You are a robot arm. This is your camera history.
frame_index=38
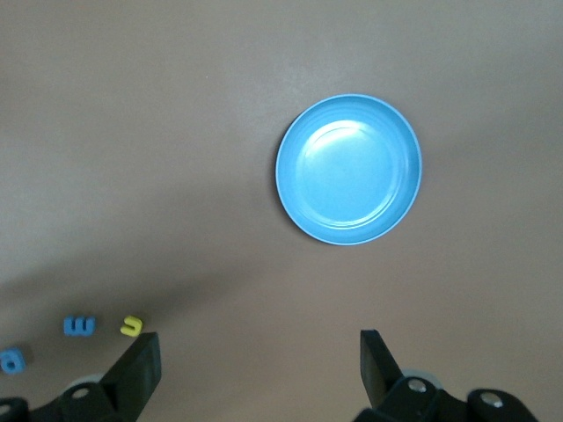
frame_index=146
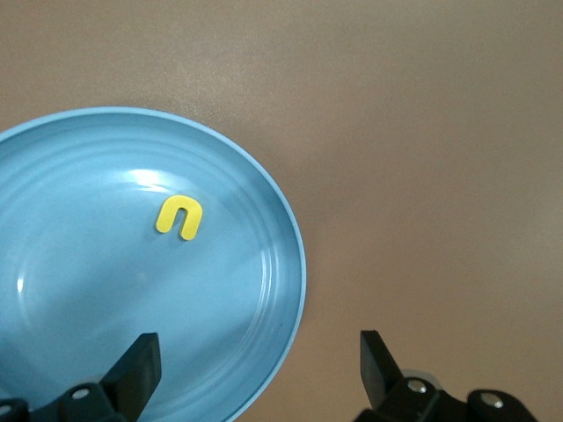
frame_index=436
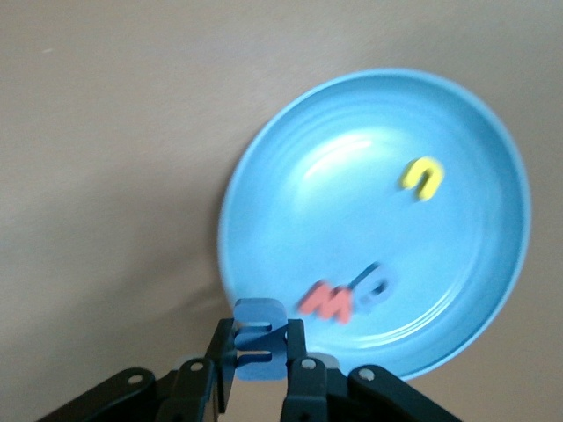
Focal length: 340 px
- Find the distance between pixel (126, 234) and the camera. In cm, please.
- around 20.6 centimeters
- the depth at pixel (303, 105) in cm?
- around 18.8 centimeters
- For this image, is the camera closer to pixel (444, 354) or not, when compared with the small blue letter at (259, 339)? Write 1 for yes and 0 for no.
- 0
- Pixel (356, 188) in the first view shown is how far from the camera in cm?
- around 46.8 centimeters
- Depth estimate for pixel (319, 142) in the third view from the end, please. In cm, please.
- around 45.2 centimeters
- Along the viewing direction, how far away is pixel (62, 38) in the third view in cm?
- around 18.5 centimeters
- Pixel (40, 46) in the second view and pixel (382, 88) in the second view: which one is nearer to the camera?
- pixel (40, 46) in the second view
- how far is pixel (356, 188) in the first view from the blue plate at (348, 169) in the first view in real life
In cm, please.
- around 2.9 centimeters
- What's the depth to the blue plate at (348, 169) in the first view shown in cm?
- around 46.3 centimeters
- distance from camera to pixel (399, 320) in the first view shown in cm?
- around 51.7 centimeters
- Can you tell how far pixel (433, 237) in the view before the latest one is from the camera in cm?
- around 27.7 centimeters
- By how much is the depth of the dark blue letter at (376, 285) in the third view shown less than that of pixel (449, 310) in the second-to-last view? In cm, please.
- 6.4 centimeters
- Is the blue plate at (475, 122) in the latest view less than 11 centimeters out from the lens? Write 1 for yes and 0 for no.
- 0
